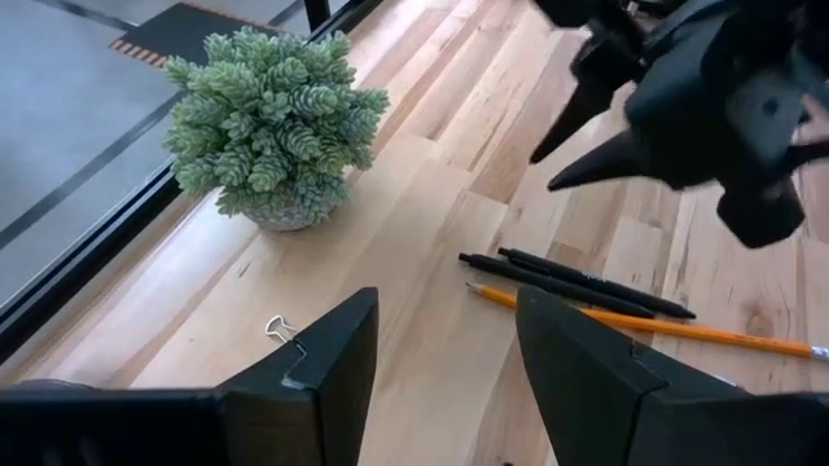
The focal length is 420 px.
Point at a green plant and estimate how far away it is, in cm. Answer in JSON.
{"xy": [275, 122], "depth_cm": 26.3}
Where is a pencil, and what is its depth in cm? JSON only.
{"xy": [704, 334], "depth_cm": 28.7}
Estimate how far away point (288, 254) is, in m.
0.340
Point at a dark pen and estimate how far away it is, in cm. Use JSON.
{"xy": [612, 304], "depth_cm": 30.4}
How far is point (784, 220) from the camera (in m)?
0.205
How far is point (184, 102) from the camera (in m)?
0.268
